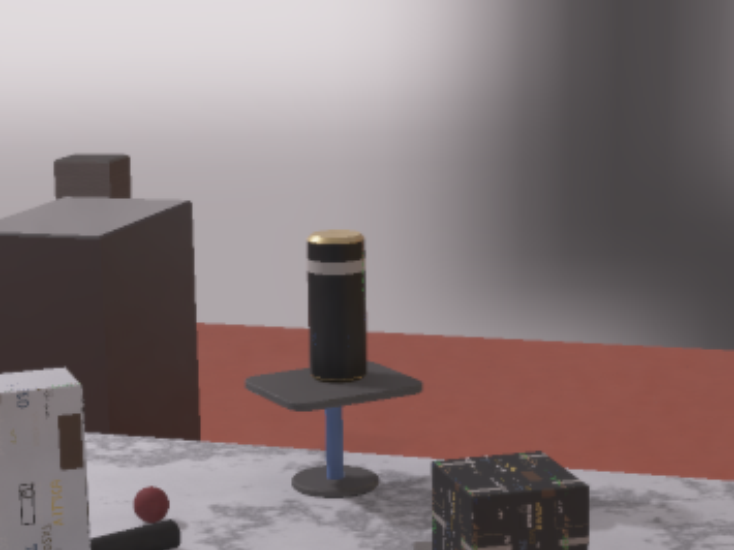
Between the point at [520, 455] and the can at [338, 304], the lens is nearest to the point at [520, 455].
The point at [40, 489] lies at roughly 1.31 meters from the camera.
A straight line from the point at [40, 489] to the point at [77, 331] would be 1.44 meters long.
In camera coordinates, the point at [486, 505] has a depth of 1.02 meters.
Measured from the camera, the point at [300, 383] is 1.72 meters away.
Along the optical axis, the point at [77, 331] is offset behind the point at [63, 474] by 1.42 meters.
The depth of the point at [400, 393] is 1.70 meters.
